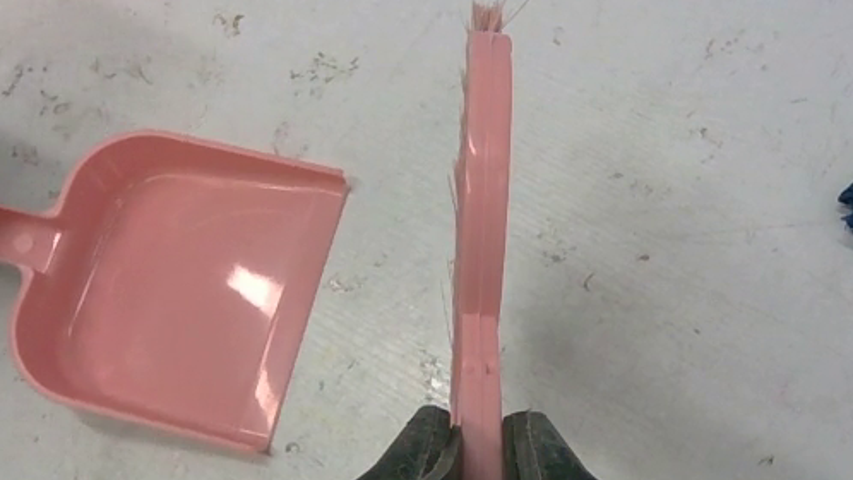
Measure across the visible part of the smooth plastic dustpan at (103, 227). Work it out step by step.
True size ≈ 13.6 cm
Edges: (60, 399), (127, 135)
Size in pixels = √((127 − 60)² + (399 − 135)²) = 272 px
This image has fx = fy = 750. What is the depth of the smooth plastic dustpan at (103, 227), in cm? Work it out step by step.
Distance = focal length × true size ÷ size in pixels = 750 × 13.6 ÷ 272 = 37.5 cm
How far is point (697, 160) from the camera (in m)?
0.363
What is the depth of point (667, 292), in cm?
34.3
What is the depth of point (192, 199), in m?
0.384
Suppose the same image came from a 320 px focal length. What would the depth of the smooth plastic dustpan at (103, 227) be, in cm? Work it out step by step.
Distance = focal length × true size ÷ size in pixels = 320 × 13.6 ÷ 272 = 16.0 cm
